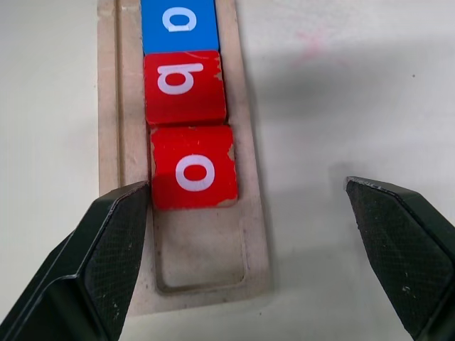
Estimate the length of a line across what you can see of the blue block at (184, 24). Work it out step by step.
Actual size ≈ 3.2 cm
Edges: (142, 27), (216, 23)
Size in pixels = √((216 - 142)² + (27 - 23)²) = 74 px
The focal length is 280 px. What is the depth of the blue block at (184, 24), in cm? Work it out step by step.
Depth = focal length · actual size / size in pixels = 280 · 3.2 / 74 = 12.1 cm
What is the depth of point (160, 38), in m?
0.12
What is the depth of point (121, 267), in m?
0.07
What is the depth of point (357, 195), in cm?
9.4
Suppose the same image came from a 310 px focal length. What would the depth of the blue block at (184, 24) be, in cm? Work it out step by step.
Depth = focal length · actual size / size in pixels = 310 · 3.2 / 74 = 13.4 cm
